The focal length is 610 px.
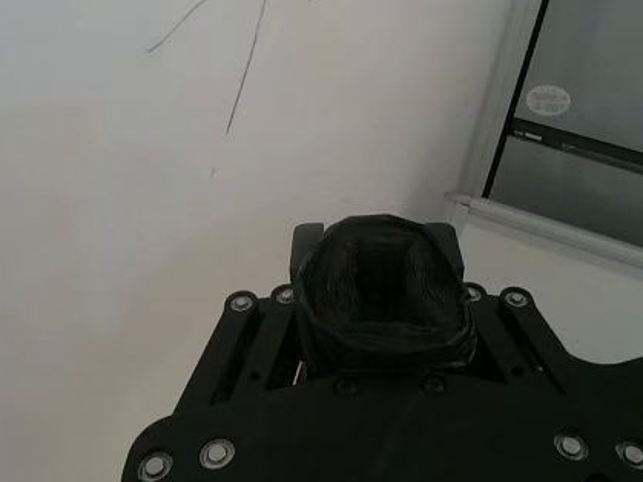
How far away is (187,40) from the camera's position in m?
0.285

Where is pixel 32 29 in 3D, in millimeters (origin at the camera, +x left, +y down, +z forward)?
(102, -75, 213)

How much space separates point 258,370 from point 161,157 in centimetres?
19.7

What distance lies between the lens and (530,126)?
973 mm

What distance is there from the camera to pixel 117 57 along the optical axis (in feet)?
0.828

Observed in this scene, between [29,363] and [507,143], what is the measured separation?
86.8 cm

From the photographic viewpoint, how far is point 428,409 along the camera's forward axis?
11.1 centimetres

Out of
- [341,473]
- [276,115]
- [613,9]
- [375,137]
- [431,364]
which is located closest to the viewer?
[341,473]

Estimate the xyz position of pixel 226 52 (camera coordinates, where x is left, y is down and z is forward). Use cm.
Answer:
(5.0, -9.9, 31.4)

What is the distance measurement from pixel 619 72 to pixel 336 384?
952 millimetres

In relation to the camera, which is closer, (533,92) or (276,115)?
(276,115)

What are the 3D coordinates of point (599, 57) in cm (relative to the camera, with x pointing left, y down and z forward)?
(-43.6, -28.7, 90.3)

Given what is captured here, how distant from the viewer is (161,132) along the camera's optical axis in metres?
0.299

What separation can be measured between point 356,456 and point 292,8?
30.5 cm

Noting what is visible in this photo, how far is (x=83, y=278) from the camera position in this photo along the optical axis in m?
0.296

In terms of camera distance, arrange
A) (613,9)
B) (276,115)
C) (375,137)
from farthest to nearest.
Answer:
1. (613,9)
2. (375,137)
3. (276,115)

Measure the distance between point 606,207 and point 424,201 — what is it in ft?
1.147

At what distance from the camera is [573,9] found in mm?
897

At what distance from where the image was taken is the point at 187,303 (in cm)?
39.2

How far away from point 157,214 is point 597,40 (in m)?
0.827

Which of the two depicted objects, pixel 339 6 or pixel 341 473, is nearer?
pixel 341 473

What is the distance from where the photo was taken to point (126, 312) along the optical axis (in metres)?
0.338
